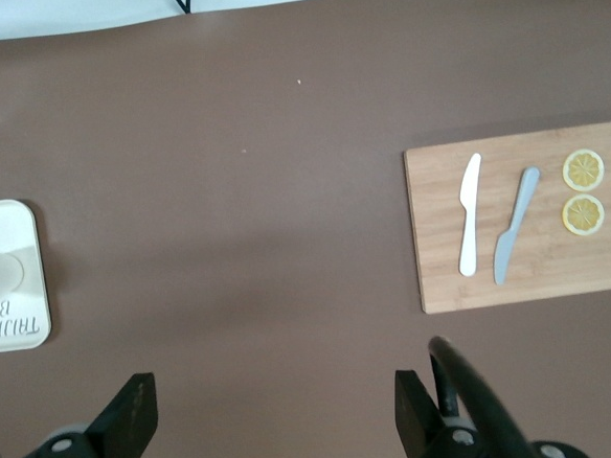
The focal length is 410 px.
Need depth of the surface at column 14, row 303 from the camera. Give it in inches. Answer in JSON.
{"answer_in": 23.2}

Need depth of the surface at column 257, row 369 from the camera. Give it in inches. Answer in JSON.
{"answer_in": 23.5}

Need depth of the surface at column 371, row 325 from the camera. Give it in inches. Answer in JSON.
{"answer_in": 23.4}

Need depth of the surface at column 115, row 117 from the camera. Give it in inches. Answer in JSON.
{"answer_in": 22.9}

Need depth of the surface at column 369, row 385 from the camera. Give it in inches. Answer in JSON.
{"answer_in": 23.6}

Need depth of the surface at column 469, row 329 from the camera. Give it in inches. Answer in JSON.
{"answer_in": 23.4}

